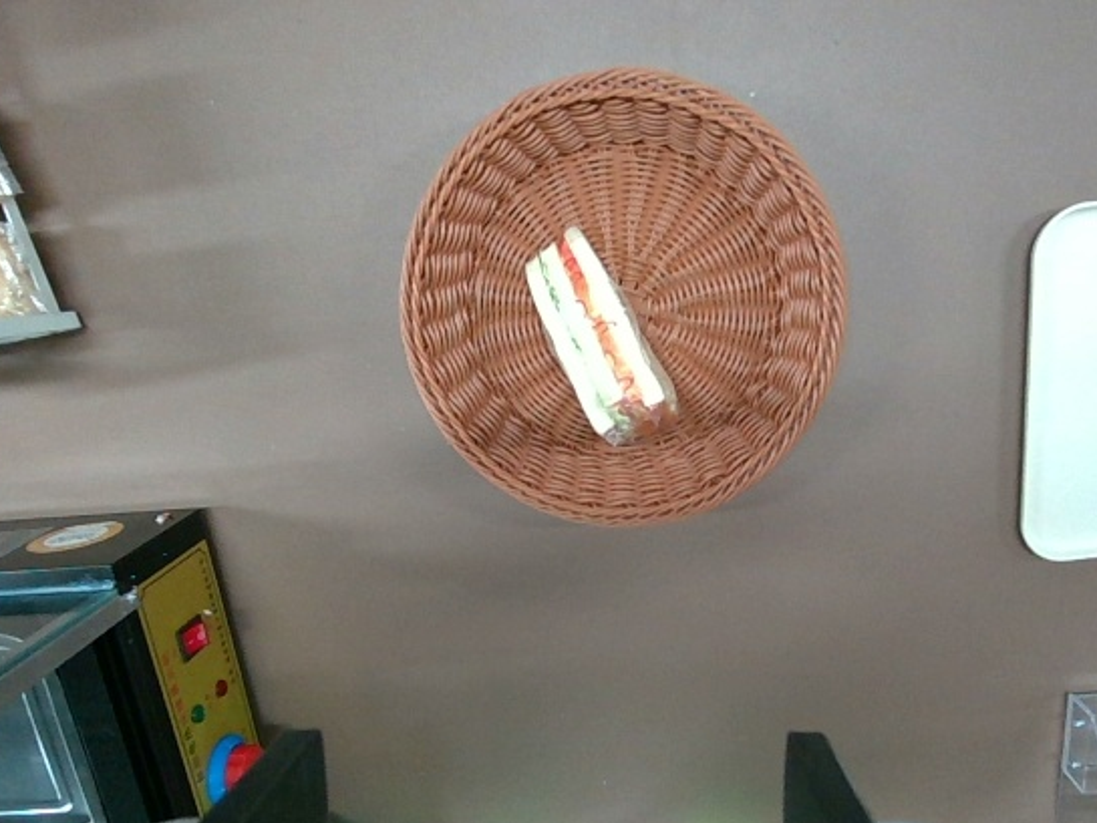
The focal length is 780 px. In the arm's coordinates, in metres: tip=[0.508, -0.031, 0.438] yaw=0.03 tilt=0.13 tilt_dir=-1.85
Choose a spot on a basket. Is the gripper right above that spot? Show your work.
Basket: pixel (753, 403)
Spot straight below the gripper: (615, 429)
Gap right in the picture ≈ 0.095 m
Gap up in the picture ≈ -0.002 m
Picture right, in the arm's axes = (cos(yaw), sin(yaw)) = (cos(0.03), sin(0.03)) = (1.000, 0.030)
Picture up, in the arm's axes = (-sin(yaw), cos(yaw)) = (-0.030, 1.000)
Move = gap right × picture right + gap up × picture up = 0.095 × (1.000, 0.030) + (-0.002) × (-0.030, 1.000) = (0.095, 0.001) m
Target = tip + move = (0.508, -0.031) + (0.095, 0.001) = (0.603, -0.030) m
Distance to move = √(0.095² + 0.001²) = 0.095 m
Lined up (within 0.02 m)? 0.095 ≥ 0.02, so no
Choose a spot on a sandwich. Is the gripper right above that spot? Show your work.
Sandwich: pixel (600, 337)
Spot straight below the gripper: (615, 429)
Gap right in the picture ≈ -0.009 m
Gap up in the picture ≈ 0.051 m
Picture right, in the arm's axes = (cos(yaw), sin(yaw)) = (cos(0.03), sin(0.03)) = (1.000, 0.030)
Picture up, in the arm's axes = (-sin(yaw), cos(yaw)) = (-0.030, 1.000)
Move = gap right × picture right + gap up × picture up = -0.009 × (1.000, 0.030) + 0.051 × (-0.030, 1.000) = (-0.011, 0.051) m
Target = tip + move = (0.508, -0.031) + (-0.011, 0.051) = (0.497, 0.020) m
Distance to move = √((-0.011)² + 0.051²) = 0.052 m
Lined up (within 0.02 m)? 0.052 ≥ 0.02, so no
